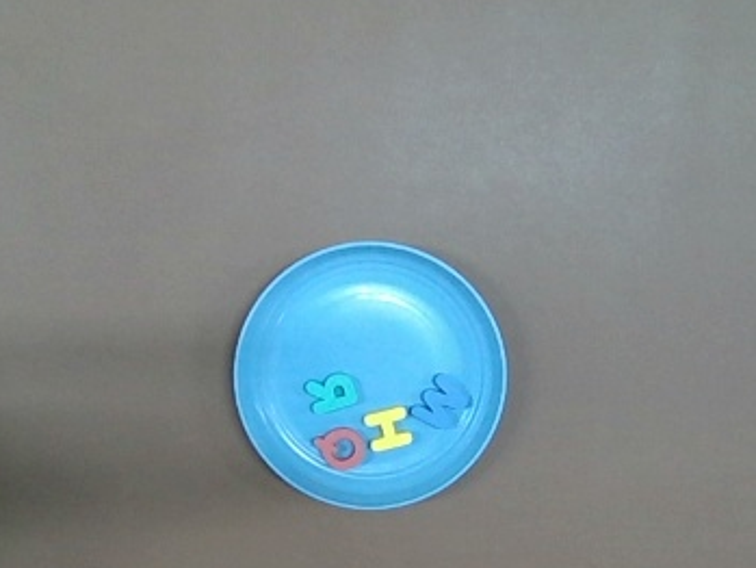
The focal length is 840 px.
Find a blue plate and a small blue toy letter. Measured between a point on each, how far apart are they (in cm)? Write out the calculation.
Blue plate: at (369, 376), depth ≈ 62.6 cm
Small blue toy letter: at (440, 402), depth ≈ 62.5 cm
Offset in the image plane ≈ 5.7 cm
Depth offset = 62.6 - 62.5 = 0.1 cm
Straight-line distance = sqrt(offset in the image plane^2 + depth offset^2) = sqrt(5.7^2 + 0.1^2) = 5.7 cm
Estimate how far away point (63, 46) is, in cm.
58.7
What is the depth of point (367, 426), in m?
0.630
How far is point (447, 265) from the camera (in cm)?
61.5
